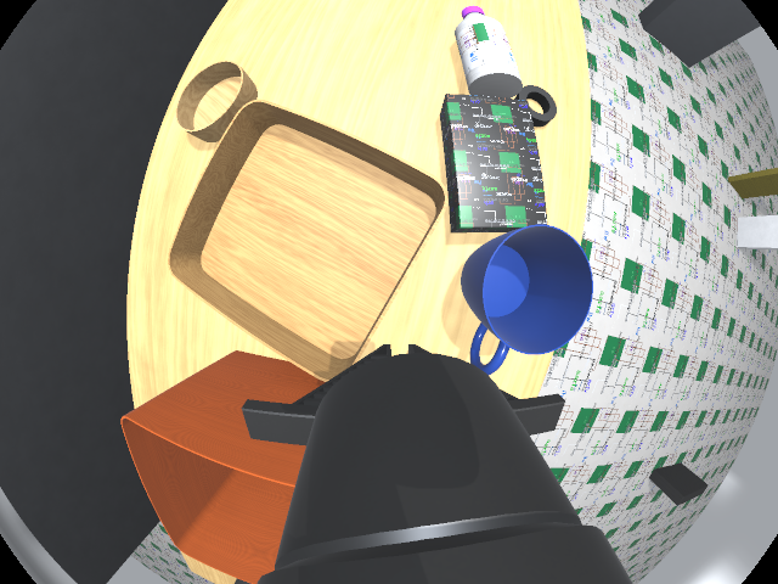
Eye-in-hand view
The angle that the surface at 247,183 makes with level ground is 0 deg.
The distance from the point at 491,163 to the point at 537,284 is 135 millimeters.
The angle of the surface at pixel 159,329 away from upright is 90 deg.
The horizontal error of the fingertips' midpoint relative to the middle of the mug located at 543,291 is 110 millimeters.
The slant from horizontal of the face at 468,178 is 0 deg.
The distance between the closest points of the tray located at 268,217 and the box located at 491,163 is 12 millimeters.
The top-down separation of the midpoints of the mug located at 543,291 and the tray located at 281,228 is 218 millimeters.
